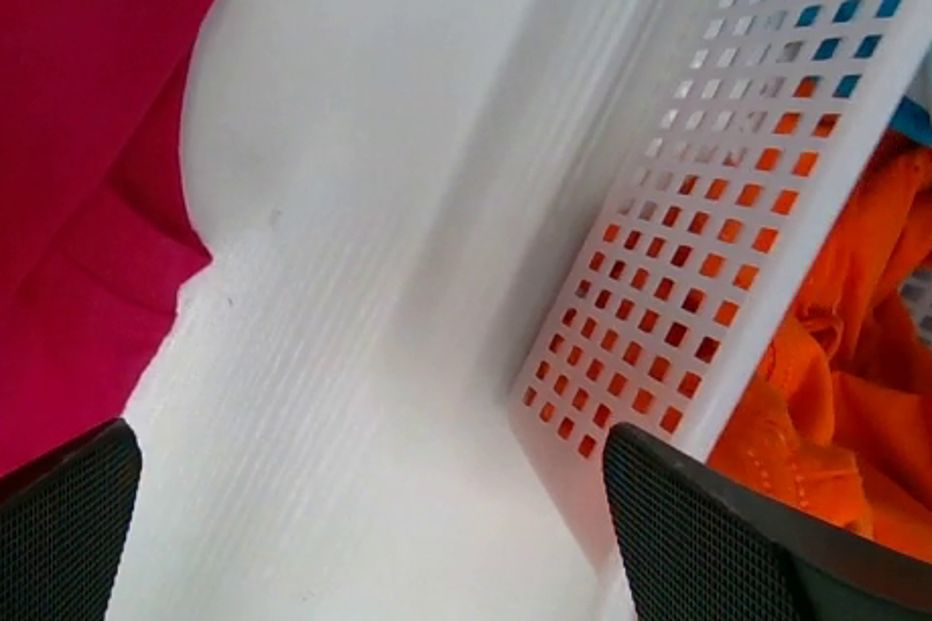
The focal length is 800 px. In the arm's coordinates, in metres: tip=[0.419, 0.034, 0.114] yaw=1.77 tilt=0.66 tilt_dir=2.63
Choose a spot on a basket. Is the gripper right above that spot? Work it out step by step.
Basket: at (703, 240)
Spot straight below the gripper: (213, 279)
Offset right in the picture ~ 0.120 m
Offset up in the picture ~ 0.015 m
Picture right, in the arm's axes = (cos(yaw), sin(yaw)) = (cos(1.77), sin(1.77)) = (-0.198, 0.980)
Picture up, in the arm's axes = (-sin(yaw), cos(yaw)) = (-0.980, -0.198)
Move = offset right * picture right + offset up * picture up = 0.120 * (-0.198, 0.980) + 0.015 * (-0.980, -0.198) = (-0.038, 0.115) m
Target = tip + move = (0.419, 0.034) + (-0.038, 0.115) = (0.381, 0.149) m
Distance to move = sqrt((-0.038)**2 + 0.115**2) = 0.121 m
Lined up (within 0.02 m)? 0.121 >= 0.02, so no
